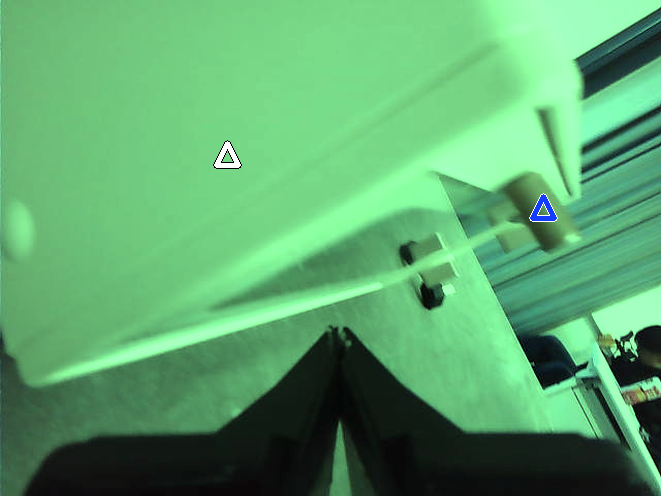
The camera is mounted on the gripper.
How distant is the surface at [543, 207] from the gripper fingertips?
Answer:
That's about 9.5 cm.
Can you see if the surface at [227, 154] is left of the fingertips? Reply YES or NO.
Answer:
YES.
